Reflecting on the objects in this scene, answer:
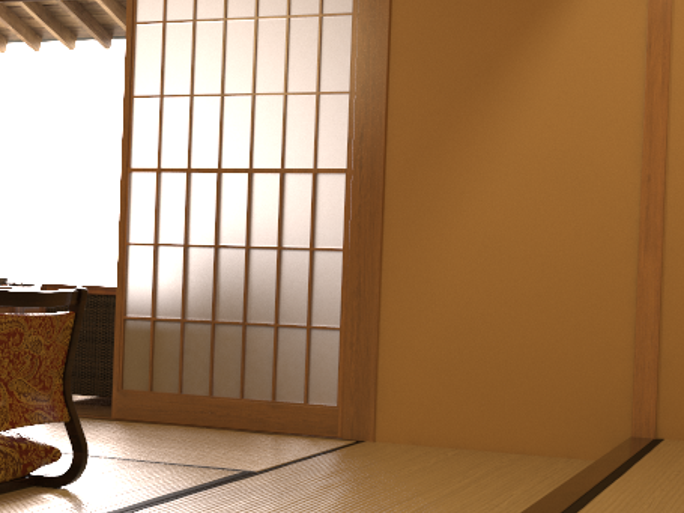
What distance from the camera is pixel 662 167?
15.0 feet

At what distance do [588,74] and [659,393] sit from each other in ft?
3.69

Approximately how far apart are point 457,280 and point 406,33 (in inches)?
36.4

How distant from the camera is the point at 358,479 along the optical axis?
13.0ft

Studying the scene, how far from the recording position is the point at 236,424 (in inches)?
202

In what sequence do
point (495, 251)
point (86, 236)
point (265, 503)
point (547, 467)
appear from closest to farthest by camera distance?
point (265, 503)
point (547, 467)
point (495, 251)
point (86, 236)

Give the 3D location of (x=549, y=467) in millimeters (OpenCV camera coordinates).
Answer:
(684, 695, 4421)

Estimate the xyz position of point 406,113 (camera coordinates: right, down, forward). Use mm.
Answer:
(235, -522, 4905)

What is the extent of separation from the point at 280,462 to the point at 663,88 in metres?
1.81

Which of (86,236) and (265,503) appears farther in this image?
(86,236)

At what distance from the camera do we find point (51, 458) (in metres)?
3.61

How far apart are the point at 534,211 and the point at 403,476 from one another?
117 cm

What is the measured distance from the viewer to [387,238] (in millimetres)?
4919

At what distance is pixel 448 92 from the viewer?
15.9 ft

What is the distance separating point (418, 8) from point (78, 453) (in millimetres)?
2210

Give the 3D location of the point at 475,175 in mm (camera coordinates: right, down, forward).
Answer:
(478, -290, 4812)

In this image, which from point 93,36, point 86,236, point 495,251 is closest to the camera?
point 495,251

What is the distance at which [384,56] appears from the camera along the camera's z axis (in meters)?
4.93

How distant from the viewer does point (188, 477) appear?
12.7ft

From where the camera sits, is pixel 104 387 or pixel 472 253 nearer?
pixel 472 253

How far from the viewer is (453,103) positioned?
485 cm

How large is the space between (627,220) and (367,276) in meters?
0.96

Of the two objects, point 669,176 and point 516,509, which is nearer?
point 516,509
